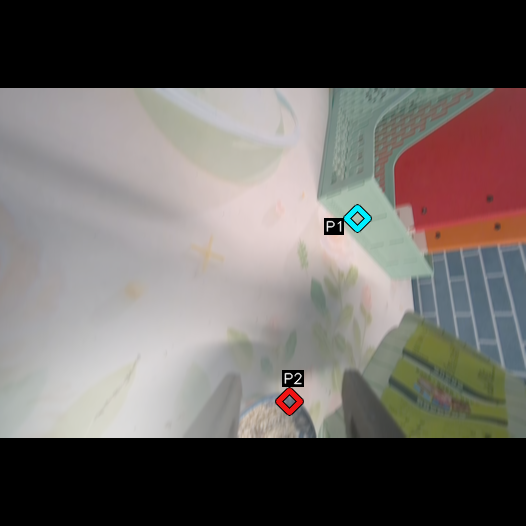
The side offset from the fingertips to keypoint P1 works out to 4.3 in to the right.
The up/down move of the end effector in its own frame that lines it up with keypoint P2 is 4.1 in down.
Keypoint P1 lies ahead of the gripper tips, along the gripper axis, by 12.0 in.
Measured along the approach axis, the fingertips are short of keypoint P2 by 2.1 in.
